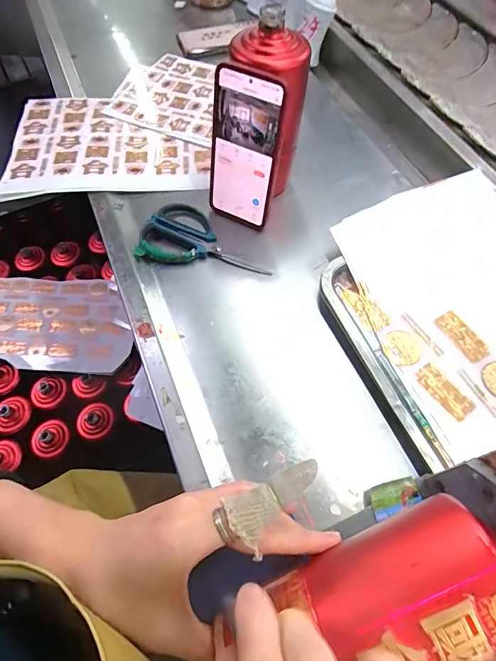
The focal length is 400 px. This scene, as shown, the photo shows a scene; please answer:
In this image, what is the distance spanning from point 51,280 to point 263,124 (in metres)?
0.752

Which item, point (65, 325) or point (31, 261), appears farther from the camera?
point (31, 261)

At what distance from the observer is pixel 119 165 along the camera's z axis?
55.5 centimetres

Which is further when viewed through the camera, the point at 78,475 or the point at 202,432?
the point at 78,475

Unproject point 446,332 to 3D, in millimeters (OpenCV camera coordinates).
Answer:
(214, 2, 430)

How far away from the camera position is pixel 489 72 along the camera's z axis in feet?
2.151

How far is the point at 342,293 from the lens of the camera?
0.454 m

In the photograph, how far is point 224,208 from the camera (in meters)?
0.512

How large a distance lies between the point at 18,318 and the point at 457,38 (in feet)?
3.406

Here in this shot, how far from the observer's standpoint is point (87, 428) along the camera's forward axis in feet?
2.651

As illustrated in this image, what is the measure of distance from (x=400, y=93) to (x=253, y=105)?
352 mm

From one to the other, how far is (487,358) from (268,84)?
356 millimetres

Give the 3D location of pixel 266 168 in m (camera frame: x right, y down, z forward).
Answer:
(0.021, -0.184, 0.451)

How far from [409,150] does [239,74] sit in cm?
33.1

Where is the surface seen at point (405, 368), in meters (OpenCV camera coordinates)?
(0.162, 0.039, 0.411)

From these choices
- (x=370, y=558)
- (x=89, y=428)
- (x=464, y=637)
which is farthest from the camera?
(x=89, y=428)

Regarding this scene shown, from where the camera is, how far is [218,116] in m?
0.435

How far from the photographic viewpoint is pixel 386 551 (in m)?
0.235

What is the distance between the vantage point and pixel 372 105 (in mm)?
666

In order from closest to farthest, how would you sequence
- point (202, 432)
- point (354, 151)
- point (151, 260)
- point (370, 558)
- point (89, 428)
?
point (370, 558), point (202, 432), point (151, 260), point (354, 151), point (89, 428)

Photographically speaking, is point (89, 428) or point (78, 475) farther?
point (89, 428)

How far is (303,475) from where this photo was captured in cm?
23.1

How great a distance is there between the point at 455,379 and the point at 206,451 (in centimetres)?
26.0
